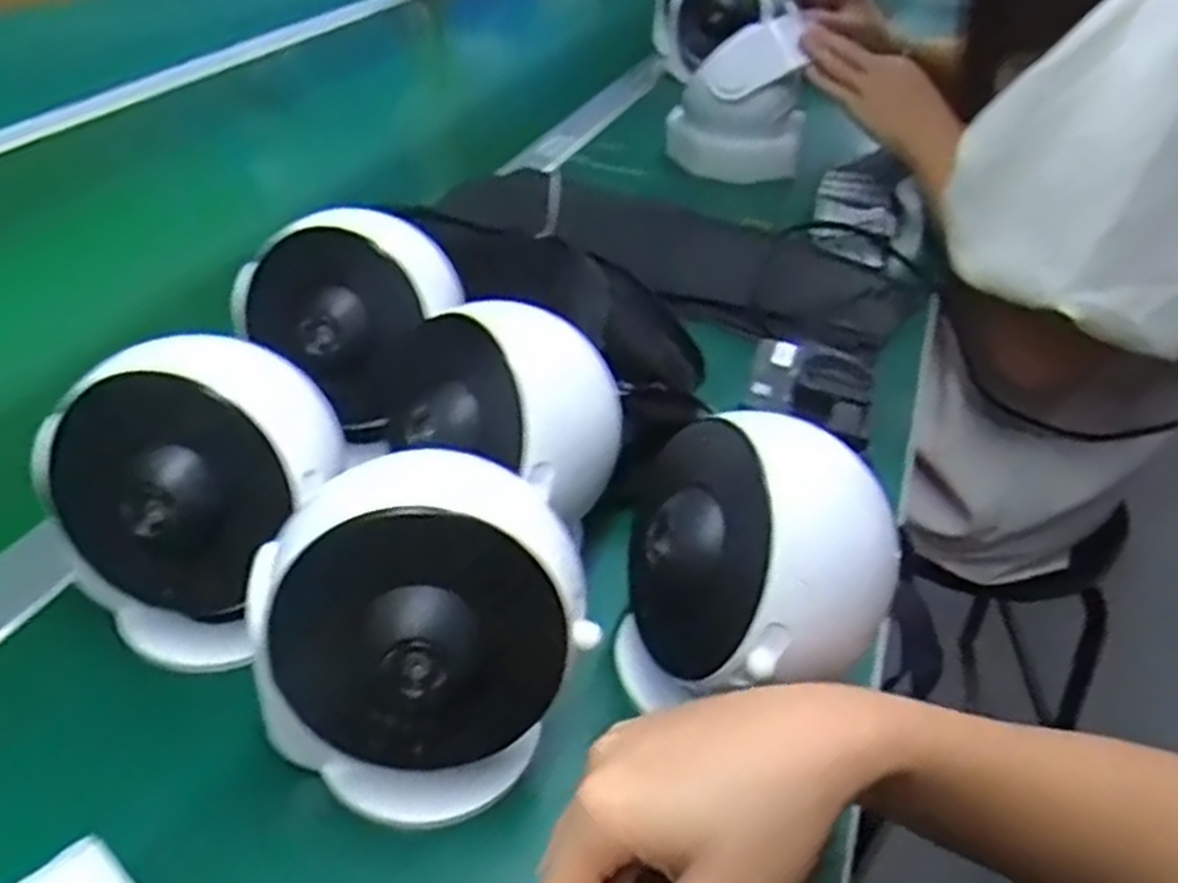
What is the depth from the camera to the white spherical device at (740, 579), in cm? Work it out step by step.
Edge pixels: (756, 410), (756, 686)
Physical size parallel to the image plane ~ 10.1 cm
Apparent size = 686 - 410 = 276 px
Focal length ~ 900 px
Distance = focal length * physical size / apparent size = 900 * 10.1 / 276 = 32.9 cm
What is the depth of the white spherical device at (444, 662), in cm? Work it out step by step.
Edge pixels: (422, 450), (422, 829)
Physical size parallel to the image plane ~ 13.1 cm
Apparent size = 829 - 450 = 379 px
Distance = focal length * physical size / apparent size = 900 * 13.1 / 379 = 31.1 cm
